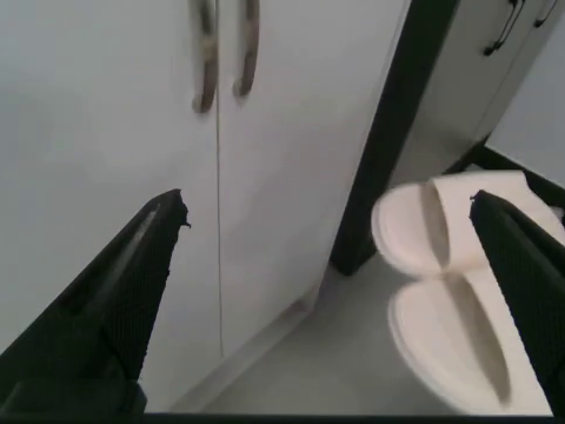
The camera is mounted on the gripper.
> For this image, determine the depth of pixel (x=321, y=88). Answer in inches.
approximately 15.9 in
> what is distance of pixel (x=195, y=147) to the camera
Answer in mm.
approximately 300 mm
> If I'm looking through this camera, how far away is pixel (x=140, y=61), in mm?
approximately 238 mm
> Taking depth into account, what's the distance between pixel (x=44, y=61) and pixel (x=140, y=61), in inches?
approximately 2.2 in
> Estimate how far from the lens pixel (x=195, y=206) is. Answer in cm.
approximately 32.6 cm
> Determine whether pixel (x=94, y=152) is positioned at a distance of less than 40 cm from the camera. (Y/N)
Y
